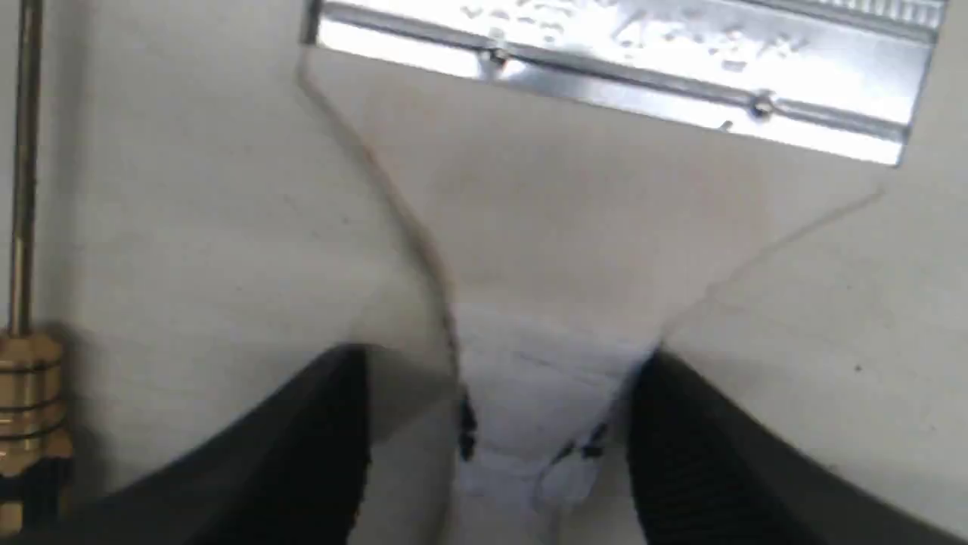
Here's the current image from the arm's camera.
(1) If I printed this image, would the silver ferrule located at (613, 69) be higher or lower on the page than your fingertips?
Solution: In the image, the silver ferrule located at (613, 69) appears higher than the fingertips.
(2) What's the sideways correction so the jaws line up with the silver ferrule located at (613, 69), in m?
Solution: About 0.017 meters right.
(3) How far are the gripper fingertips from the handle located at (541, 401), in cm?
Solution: About 1.2 centimeters.
